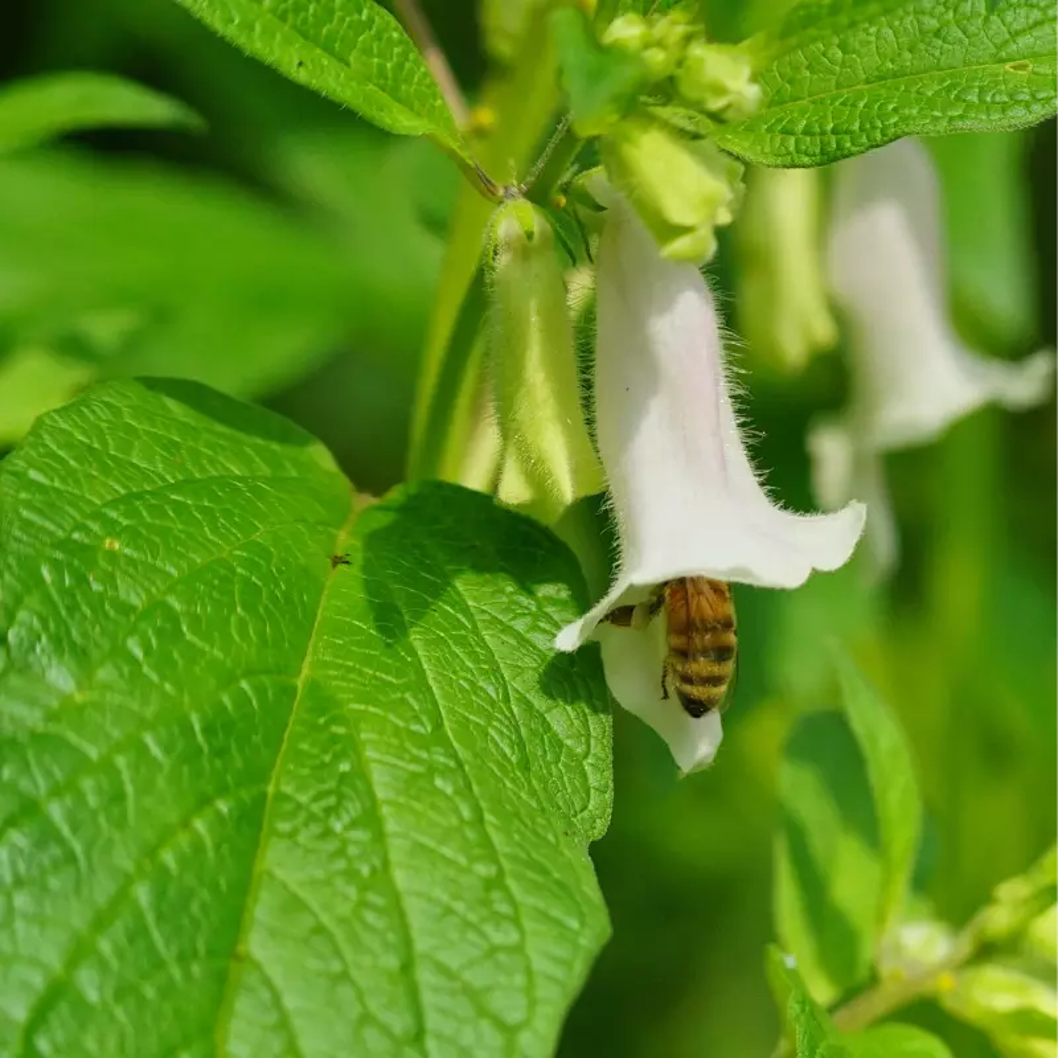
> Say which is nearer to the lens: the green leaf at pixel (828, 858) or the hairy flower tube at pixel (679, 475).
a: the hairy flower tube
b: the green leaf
a
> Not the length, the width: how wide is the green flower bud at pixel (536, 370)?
5 millimeters.
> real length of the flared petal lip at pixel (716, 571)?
19 millimeters.
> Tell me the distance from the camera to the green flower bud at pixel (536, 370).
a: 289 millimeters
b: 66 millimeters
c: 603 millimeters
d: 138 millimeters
d
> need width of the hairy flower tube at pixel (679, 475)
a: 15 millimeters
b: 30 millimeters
a
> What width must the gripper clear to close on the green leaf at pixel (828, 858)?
8 millimeters.
